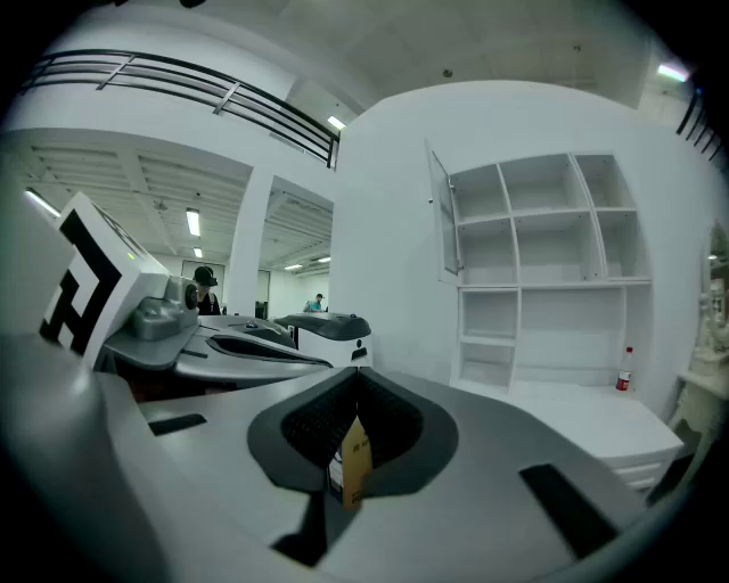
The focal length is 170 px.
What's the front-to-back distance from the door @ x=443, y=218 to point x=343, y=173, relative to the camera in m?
1.24 metres
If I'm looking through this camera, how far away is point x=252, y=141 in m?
1.17 metres
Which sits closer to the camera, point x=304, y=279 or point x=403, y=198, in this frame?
point x=403, y=198
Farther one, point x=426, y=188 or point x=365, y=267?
point x=365, y=267
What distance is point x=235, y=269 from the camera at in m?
1.15 metres
